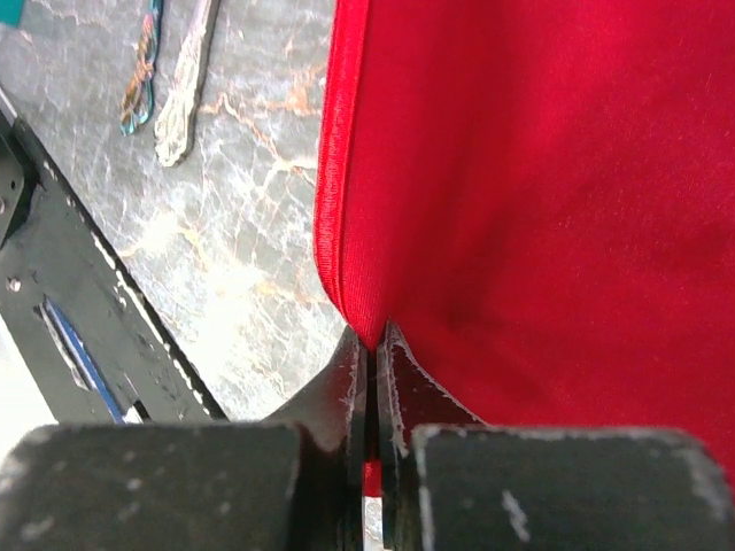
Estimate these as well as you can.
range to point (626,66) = 132 millimetres
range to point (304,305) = 208 millimetres
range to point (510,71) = 135 millimetres
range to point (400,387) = 94 millimetres
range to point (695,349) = 135 millimetres
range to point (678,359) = 137 millimetres
